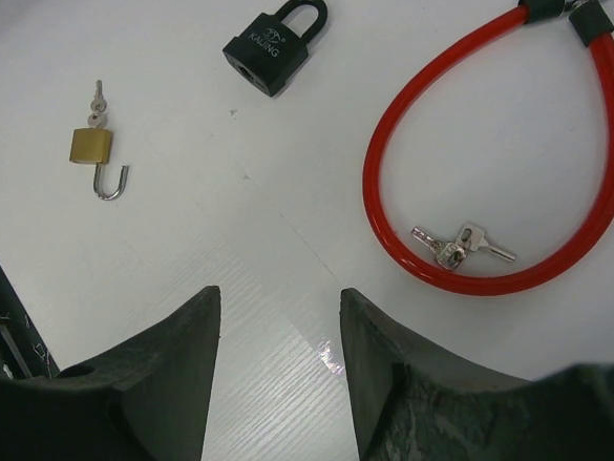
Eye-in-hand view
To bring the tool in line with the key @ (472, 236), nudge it right.
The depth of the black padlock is 33 centimetres.
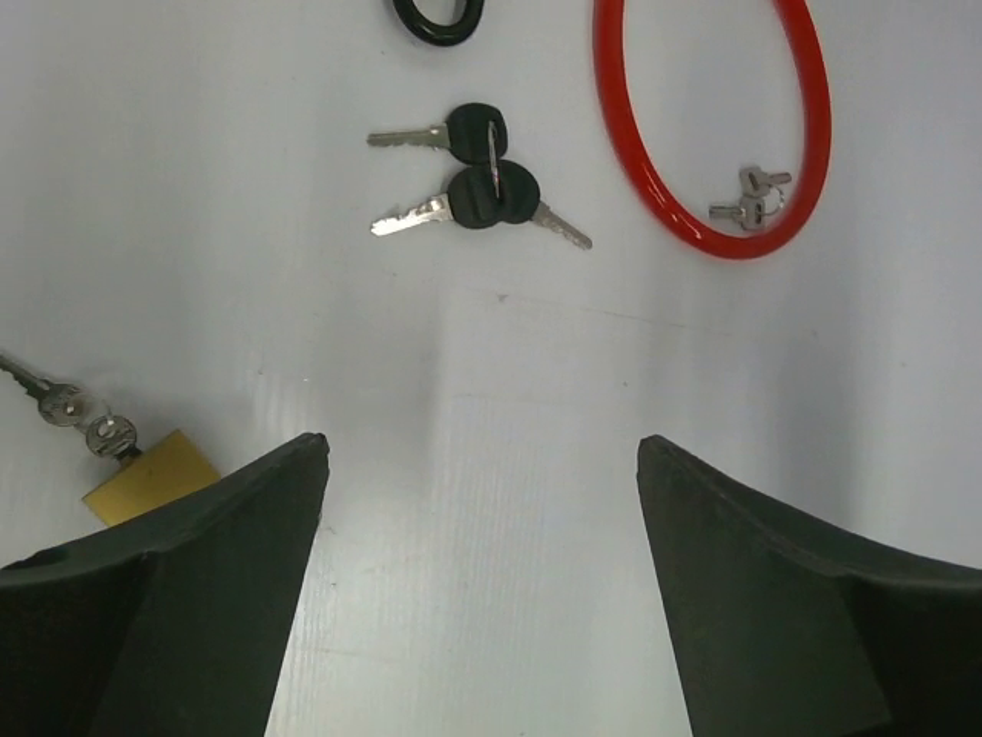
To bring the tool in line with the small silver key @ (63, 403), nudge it left.
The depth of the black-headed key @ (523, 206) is 27 centimetres.
